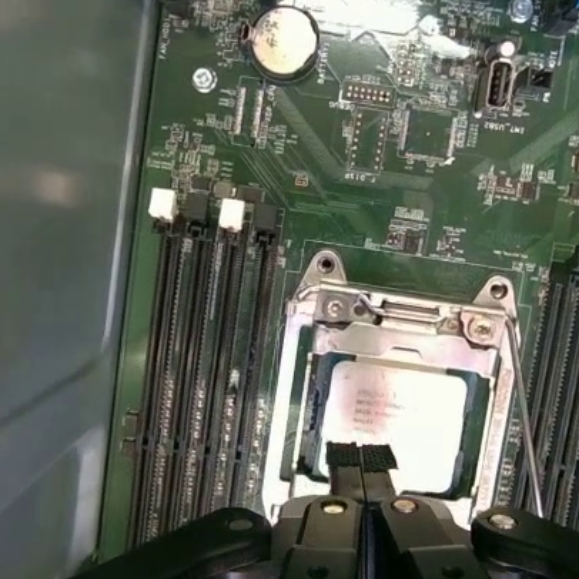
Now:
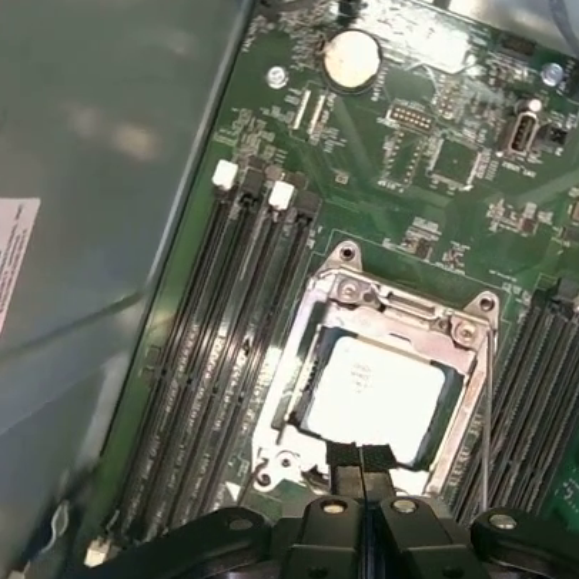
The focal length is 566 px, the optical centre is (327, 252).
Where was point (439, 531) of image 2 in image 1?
on the gripper
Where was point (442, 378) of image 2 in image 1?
[464, 386]
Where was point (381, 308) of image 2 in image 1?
[377, 320]
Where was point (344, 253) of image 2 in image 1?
[322, 265]
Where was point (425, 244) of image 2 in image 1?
[414, 236]
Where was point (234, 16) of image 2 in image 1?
[138, 19]
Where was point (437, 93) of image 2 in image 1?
[391, 59]
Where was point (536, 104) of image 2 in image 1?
[509, 48]
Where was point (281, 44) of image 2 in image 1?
[202, 42]
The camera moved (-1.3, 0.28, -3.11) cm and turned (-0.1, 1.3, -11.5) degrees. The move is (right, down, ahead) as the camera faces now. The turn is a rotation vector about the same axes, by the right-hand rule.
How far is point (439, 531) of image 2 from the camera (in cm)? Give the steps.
Same point in image 1: it moves with the camera, so can't triangulate
Depth by eye ~ 10.3 cm
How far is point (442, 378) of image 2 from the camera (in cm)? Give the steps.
Same point in image 1: (464, 386)
Lens distortion: small
With the camera's turn undone = (464, 386) rotated by (0.1, -1.3, 11.5) degrees = (421, 408)
Parallax in y = 408 - 378 = 30 px
Pixels from centre = 408 - 252 = 156 px
Depth = (focal length * move down - pixels from centre * move ahead) / parallax = (566 * 0.28 - 156 * (-3.11)) / 30 = (158.48 - (-485.16)) / 30 = 643.64 / 30 = 21.5 cm
